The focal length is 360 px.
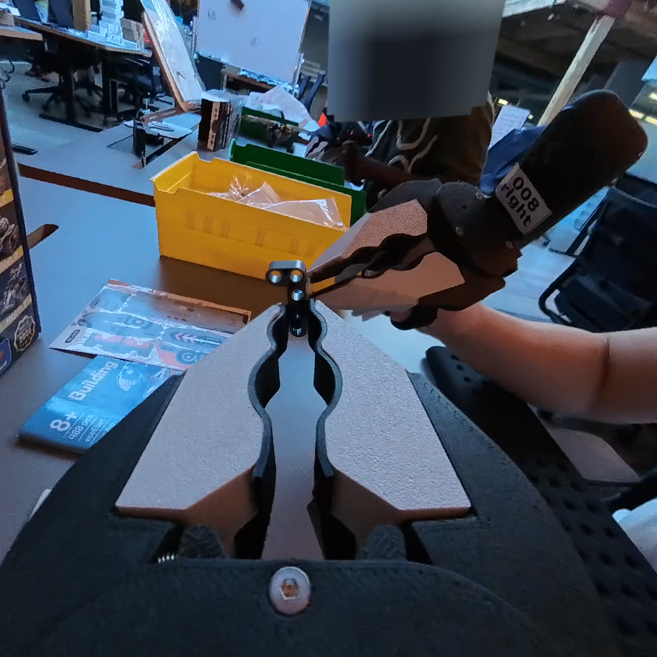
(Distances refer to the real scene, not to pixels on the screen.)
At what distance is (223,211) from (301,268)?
1.186ft

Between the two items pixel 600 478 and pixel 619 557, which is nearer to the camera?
pixel 619 557

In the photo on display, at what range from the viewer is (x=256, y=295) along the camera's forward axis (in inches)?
18.92

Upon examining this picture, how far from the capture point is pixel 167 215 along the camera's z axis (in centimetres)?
45.2

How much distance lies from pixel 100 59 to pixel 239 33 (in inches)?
59.96

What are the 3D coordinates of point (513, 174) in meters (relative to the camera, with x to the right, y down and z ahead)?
(0.117, -0.100, 0.247)

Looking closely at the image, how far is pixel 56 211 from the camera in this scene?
1.649 feet

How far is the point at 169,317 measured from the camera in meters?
0.38

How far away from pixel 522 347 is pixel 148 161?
93.0 cm

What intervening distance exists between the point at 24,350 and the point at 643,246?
74.12 inches

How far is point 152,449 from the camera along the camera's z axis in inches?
2.84

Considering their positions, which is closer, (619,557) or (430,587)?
(430,587)

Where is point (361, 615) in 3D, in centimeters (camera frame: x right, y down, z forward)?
(0.4, 3.8, 4.7)

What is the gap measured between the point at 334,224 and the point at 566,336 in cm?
33.5

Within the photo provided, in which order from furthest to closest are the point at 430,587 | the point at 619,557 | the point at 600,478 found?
the point at 600,478 > the point at 619,557 > the point at 430,587

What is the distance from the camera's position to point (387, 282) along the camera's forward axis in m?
0.21

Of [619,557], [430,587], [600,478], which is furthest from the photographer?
[600,478]

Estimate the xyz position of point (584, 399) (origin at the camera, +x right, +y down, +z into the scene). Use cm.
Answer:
(27.2, 7.7, 41.1)

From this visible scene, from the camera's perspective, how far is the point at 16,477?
8.25 inches

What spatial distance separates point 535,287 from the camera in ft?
11.39

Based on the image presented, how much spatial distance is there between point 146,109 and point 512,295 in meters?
4.54

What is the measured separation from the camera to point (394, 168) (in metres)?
1.20
